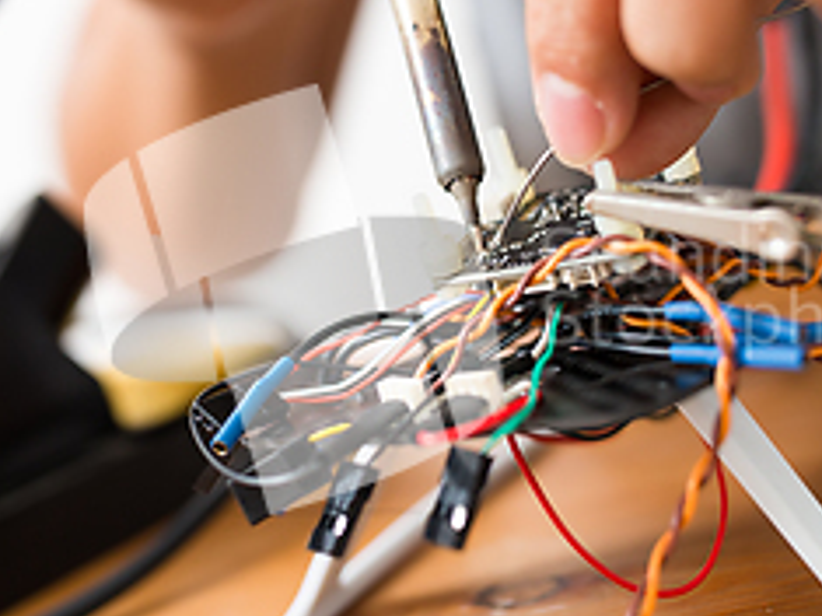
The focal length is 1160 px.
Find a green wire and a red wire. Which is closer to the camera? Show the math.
Green wire: at (533, 386), depth ≈ 23.8 cm
Red wire: at (599, 561), depth ≈ 30.4 cm
Comparison: 23.8 < 30.4
Closer to the camera: green wire
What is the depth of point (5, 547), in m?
0.356
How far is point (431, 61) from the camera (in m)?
0.304
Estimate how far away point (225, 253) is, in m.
0.316
